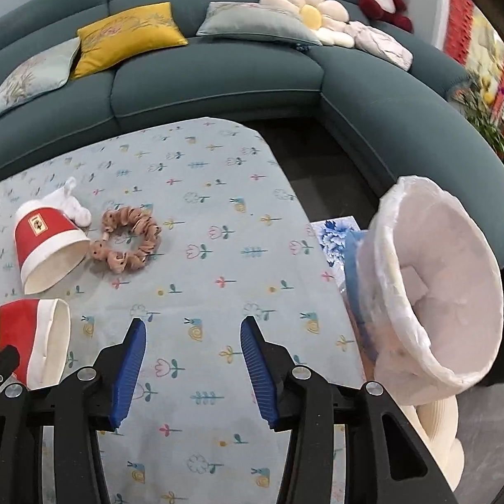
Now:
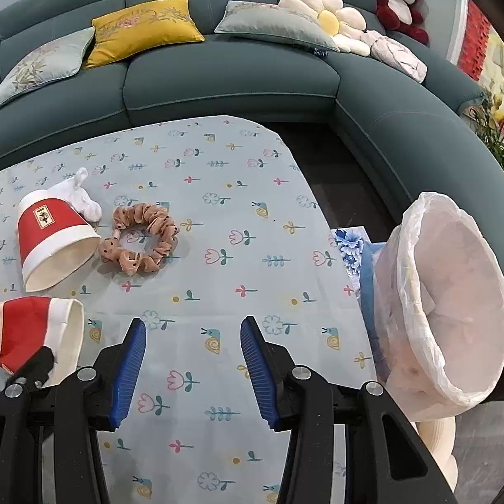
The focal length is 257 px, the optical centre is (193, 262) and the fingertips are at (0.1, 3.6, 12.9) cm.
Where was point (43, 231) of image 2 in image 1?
[38, 238]
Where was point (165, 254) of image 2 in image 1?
[149, 252]
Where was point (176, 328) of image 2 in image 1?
[161, 319]
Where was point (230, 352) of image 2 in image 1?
[212, 339]
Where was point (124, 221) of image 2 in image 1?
[111, 224]
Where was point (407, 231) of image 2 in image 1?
[384, 215]
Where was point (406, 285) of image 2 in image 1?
[385, 268]
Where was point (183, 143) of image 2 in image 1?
[165, 147]
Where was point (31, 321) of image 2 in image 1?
[23, 322]
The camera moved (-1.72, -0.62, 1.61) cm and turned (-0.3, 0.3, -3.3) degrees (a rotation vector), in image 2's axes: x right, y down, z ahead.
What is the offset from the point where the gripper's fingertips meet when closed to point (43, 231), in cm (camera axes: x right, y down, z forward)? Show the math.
Match in image 1: (38, 238)
Lens distortion: too large to triangulate
Estimated depth ≈ 19.9 cm
Right of the camera ≈ -13.3 cm
Down from the camera ≈ -2.7 cm
Offset = (right, down, depth) - fingertips = (-13.3, -2.7, 19.9) - (0.1, 3.6, 12.9) = (-13.4, -6.3, 7.0) cm
If I closed now, would that point be between the fingertips? no
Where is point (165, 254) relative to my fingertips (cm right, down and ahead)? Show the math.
Match in image 1: (149, 252)
Lens distortion: small
Without the rotation = (149, 252) rotated by (0.3, -0.3, 3.3) degrees = (148, 248)
Disparity in x = 148 - 165 = -17 px
Pixels from centre = 148 - 193 = -45 px
Depth = (focal length * move right - pixels from centre * move ahead) / disparity = (257 * (-1.72) - (-45) * 1.61) / (-17) = (-442.04 - (-72.45)) / (-17) = -369.59 / (-17) = 21.7 cm
Right of the camera = (x - centre x) * depth / focal length = (165 - 193) * 21.7 / 257 = -2.4 cm
Down from the camera = (y - centre y) * depth / focal length = (254 - 262) * 21.7 / 257 = -0.7 cm
Offset = (right, down, depth) - fingertips = (-2.4, -0.7, 21.7) - (0.1, 3.6, 12.9) = (-2.5, -4.3, 8.8) cm
If I closed now, would that point be between the fingertips? no
